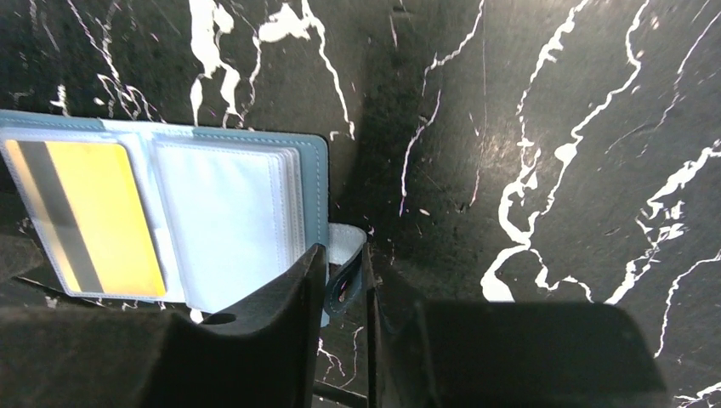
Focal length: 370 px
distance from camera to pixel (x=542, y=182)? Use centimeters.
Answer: Estimated at 14.1 cm.
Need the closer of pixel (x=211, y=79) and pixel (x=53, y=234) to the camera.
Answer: pixel (x=211, y=79)
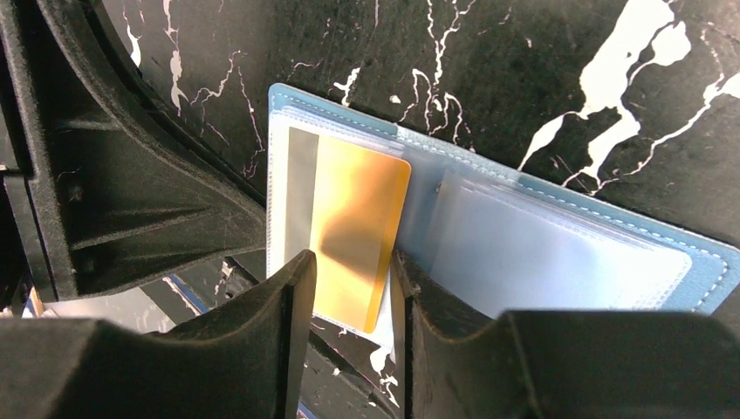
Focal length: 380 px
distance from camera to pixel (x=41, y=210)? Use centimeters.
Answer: Estimated at 10.3 cm.
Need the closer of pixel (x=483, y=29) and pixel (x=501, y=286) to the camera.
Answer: pixel (x=483, y=29)
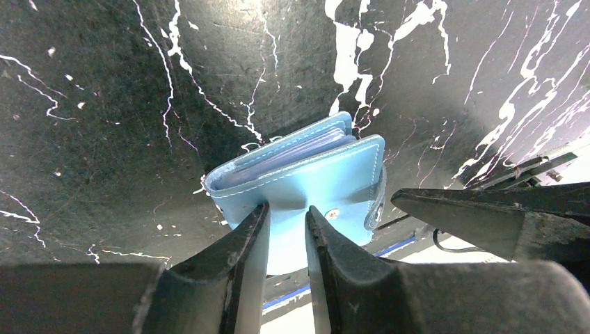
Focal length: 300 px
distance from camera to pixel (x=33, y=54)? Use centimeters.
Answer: Estimated at 7.5 cm.
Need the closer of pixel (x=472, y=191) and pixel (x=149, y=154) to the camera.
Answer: pixel (x=149, y=154)
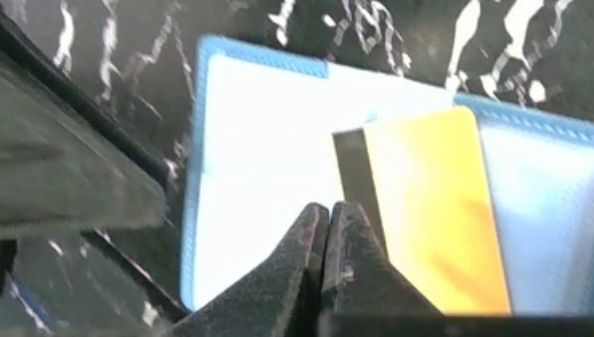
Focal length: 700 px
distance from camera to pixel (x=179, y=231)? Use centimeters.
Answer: Estimated at 28.8 cm.
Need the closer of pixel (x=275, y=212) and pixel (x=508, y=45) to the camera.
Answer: pixel (x=508, y=45)
